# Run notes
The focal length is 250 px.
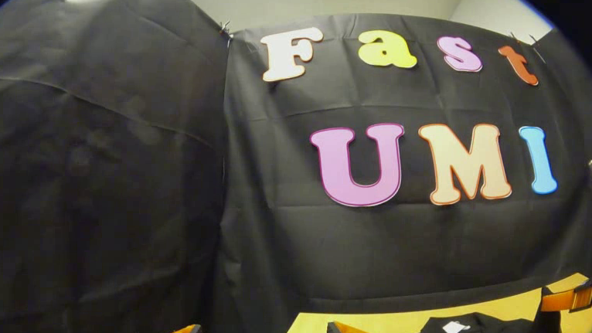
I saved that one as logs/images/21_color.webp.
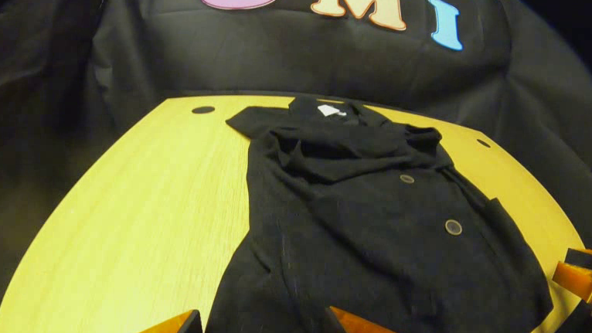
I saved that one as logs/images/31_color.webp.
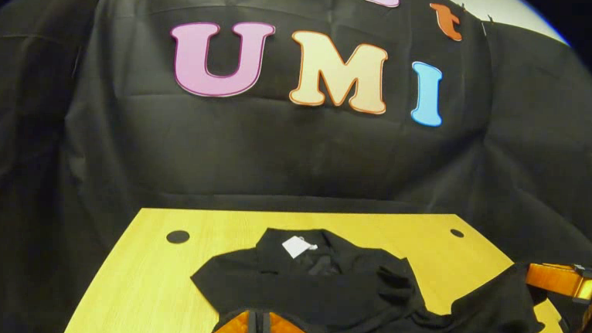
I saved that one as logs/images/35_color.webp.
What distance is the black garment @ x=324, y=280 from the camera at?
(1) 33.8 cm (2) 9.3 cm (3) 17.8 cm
1

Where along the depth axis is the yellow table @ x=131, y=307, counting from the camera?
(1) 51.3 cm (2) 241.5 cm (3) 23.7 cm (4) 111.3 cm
3

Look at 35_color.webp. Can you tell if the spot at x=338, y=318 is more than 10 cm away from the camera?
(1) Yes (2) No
1

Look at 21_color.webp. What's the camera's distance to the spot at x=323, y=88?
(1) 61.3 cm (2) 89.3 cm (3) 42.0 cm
2

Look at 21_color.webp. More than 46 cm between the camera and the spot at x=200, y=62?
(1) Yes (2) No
1

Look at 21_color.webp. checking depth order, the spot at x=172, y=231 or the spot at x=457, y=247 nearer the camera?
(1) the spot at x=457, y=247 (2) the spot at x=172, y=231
2

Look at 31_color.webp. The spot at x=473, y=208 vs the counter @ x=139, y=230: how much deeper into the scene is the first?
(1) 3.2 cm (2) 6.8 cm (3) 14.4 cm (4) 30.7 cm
2

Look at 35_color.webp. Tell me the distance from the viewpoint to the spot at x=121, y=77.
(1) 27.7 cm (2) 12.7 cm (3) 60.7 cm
3

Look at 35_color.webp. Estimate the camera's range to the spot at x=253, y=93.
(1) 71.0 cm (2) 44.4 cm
1

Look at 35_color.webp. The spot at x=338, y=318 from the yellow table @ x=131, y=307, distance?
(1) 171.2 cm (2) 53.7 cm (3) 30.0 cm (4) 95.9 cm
3

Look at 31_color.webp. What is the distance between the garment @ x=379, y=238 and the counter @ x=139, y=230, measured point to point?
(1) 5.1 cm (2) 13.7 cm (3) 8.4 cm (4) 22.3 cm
4

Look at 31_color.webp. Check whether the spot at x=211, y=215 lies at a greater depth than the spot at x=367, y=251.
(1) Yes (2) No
1

